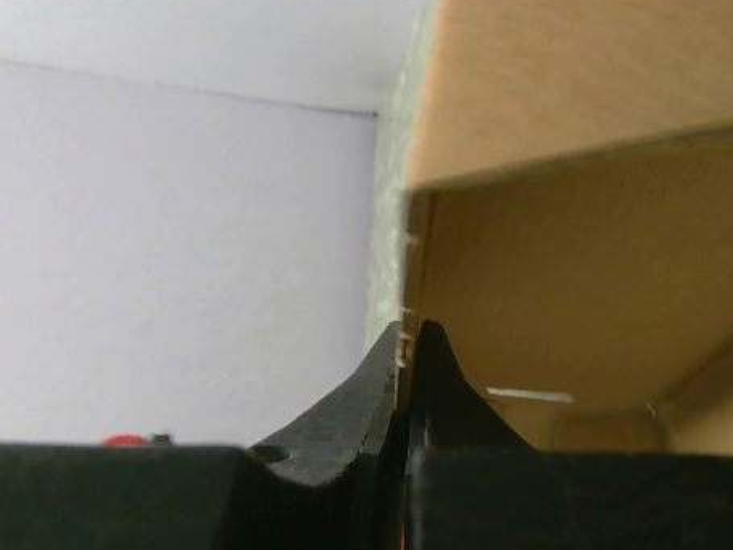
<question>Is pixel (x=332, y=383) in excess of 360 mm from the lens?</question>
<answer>Yes</answer>
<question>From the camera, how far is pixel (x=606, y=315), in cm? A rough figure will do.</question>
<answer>16 cm</answer>
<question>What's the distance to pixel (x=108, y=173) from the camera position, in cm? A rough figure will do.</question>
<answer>81 cm</answer>
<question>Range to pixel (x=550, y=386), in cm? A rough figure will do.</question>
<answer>20 cm</answer>
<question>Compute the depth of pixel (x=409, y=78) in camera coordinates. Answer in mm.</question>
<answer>683 mm</answer>
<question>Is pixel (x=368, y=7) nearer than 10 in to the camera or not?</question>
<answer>No</answer>
